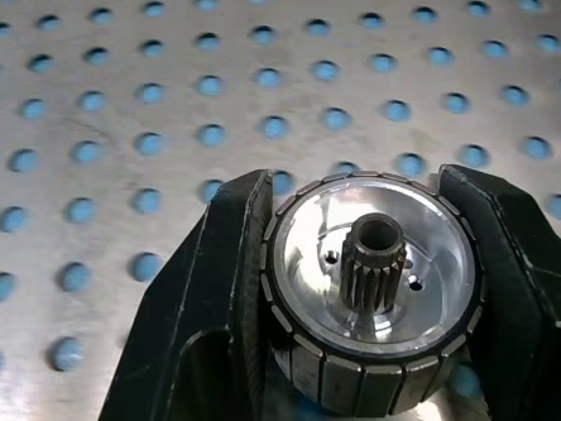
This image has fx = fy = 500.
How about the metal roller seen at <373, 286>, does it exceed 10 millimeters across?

yes

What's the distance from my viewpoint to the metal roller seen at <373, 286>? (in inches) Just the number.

2.9

